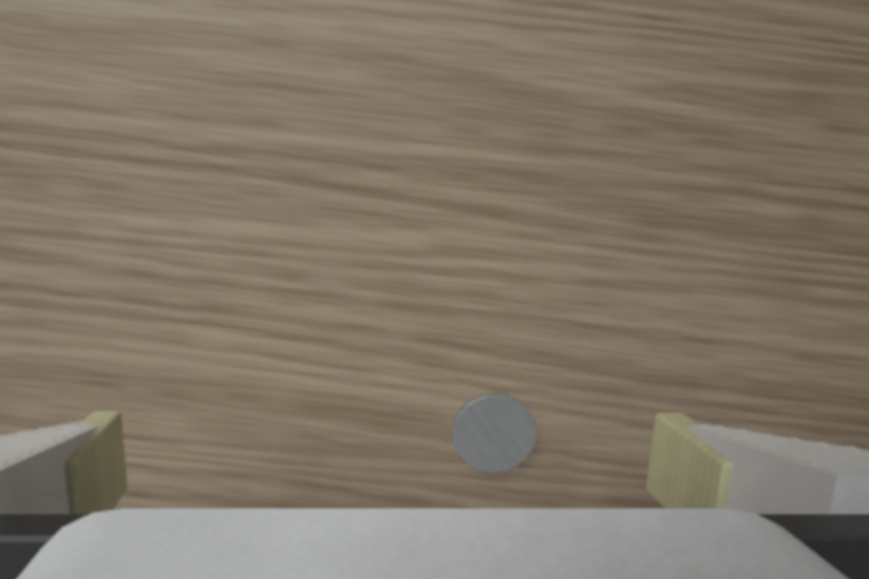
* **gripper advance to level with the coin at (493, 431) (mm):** 42
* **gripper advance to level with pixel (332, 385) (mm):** 46
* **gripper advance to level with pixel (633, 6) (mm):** 41
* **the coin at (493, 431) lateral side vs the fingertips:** right
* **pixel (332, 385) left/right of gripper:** left
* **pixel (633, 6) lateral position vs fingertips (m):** 0.056 right
